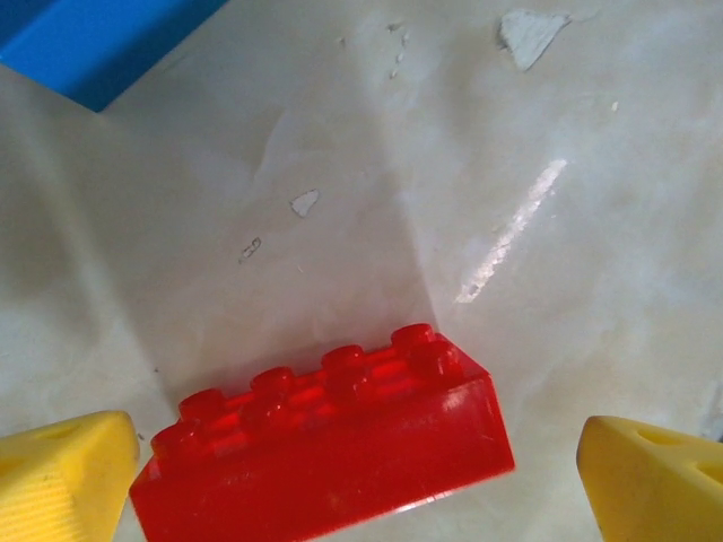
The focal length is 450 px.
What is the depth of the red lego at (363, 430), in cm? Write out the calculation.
Real span ≈ 6.4 cm
Opposite edges: (134, 503), (493, 390)
Span in the image = √((493 - 134)² + (503 - 390)²) = 376 px
Distance = focal length · real span / span in the image = 450 · 6.4 / 376 = 7.7 cm
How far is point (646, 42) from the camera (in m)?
0.104
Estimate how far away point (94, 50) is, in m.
0.076
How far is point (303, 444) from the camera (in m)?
0.076
